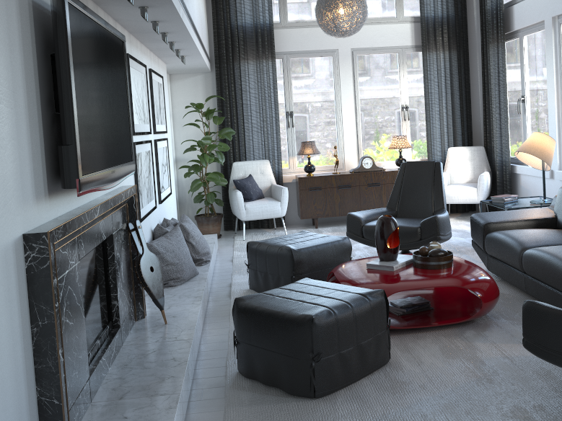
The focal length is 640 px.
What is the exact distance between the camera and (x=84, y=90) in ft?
8.04

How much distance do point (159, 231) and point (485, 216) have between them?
2437 millimetres

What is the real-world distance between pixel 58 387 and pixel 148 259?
1.53m

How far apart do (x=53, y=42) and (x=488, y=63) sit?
589 cm

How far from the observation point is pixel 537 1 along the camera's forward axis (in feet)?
20.1

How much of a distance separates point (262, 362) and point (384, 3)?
18.7 feet

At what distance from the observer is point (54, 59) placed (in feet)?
8.10

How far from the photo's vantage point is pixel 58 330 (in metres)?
2.11

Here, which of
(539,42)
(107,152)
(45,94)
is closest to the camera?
(45,94)

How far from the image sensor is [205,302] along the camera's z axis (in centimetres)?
438

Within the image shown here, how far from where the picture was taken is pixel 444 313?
3.88 metres

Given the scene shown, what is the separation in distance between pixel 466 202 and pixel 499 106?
3.77ft

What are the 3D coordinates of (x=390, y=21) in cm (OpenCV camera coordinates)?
(133, -228, 755)

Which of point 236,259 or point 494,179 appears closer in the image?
point 236,259

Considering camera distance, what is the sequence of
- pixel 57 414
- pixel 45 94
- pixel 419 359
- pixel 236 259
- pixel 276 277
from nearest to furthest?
pixel 57 414 < pixel 45 94 < pixel 419 359 < pixel 276 277 < pixel 236 259

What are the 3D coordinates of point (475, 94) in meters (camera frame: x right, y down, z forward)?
(2.40, -1.44, 7.73)

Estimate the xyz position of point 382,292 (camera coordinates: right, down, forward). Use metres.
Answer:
(0.49, 0.40, 3.15)

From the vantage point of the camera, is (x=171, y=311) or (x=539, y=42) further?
(x=539, y=42)

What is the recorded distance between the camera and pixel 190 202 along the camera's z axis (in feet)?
25.2

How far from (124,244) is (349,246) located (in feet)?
5.77

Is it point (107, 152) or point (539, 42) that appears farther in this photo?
point (539, 42)

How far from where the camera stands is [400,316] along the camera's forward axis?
388cm

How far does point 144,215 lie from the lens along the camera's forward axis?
437cm
